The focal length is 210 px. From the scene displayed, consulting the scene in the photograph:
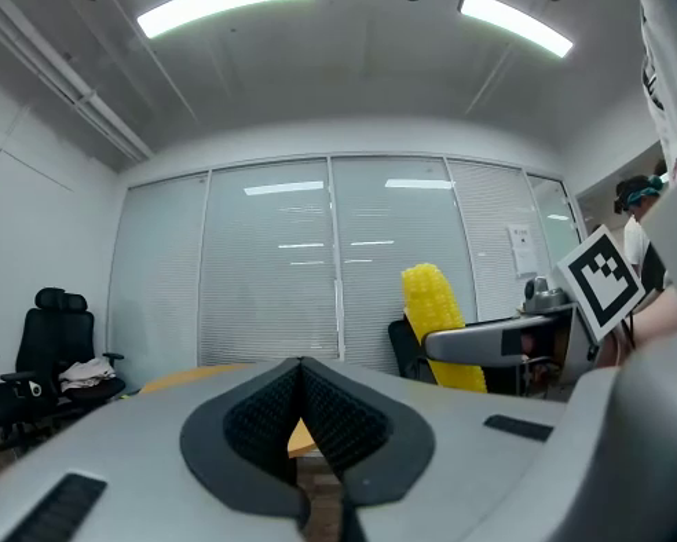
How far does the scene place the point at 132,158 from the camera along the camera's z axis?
137.9 centimetres

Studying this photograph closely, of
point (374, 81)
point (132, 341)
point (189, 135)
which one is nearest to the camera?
point (132, 341)

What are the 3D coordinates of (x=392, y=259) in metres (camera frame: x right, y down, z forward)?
(0.397, -0.083, 1.523)

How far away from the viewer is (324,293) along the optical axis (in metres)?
1.443

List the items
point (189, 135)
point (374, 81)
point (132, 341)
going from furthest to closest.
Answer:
point (374, 81) > point (189, 135) > point (132, 341)

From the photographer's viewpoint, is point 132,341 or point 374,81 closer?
point 132,341

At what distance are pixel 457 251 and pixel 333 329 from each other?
3.704 ft

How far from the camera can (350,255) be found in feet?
4.918

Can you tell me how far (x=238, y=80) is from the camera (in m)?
1.619

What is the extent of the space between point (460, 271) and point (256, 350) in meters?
1.621

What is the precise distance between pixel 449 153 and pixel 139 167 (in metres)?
3.213

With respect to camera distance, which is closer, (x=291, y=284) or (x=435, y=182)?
(x=291, y=284)

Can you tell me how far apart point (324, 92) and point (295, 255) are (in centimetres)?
179.4

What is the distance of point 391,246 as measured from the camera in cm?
153.8

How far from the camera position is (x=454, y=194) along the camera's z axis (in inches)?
65.61

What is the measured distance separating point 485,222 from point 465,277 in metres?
0.550

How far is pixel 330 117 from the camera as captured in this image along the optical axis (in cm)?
170.0

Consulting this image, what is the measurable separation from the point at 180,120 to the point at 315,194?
1.923m

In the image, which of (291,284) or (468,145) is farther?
(468,145)

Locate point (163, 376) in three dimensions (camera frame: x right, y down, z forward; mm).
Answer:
(-1379, 906, 1229)

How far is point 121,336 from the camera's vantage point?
1217 mm

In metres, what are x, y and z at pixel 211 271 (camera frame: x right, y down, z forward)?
(-0.964, 0.015, 1.392)

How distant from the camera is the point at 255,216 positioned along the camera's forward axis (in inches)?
58.66
